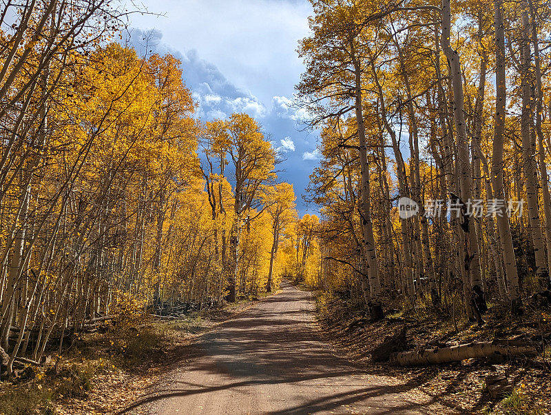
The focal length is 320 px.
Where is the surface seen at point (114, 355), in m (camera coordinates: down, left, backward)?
(3.28, 3.57, -7.20)

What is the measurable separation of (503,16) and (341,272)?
14912mm

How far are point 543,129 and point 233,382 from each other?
8.29 metres

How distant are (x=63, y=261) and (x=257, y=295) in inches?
769

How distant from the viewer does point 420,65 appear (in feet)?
35.3

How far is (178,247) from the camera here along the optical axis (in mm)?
16531

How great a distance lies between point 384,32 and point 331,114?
3204 mm

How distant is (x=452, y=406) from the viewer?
14.4 feet

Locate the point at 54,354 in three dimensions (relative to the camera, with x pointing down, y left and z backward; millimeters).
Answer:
(2909, 4366, -6406)

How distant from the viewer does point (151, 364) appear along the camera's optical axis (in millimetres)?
7395

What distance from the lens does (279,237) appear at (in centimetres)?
3588

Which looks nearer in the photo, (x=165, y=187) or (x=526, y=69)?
(x=526, y=69)

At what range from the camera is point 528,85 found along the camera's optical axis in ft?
22.9

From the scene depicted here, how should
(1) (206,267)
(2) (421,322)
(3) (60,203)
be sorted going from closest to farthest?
(3) (60,203) → (2) (421,322) → (1) (206,267)

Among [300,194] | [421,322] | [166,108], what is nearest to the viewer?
[421,322]

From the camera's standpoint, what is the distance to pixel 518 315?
21.5 feet

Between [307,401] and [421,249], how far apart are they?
27.7ft

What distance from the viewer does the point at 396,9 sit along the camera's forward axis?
19.9 ft

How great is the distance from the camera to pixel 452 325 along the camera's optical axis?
293 inches

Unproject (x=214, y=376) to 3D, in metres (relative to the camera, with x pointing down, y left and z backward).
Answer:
(3.10, 1.12, -5.95)

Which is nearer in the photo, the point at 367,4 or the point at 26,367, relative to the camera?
the point at 26,367

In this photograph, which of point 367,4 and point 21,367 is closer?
point 21,367

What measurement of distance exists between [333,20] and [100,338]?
34.5 feet
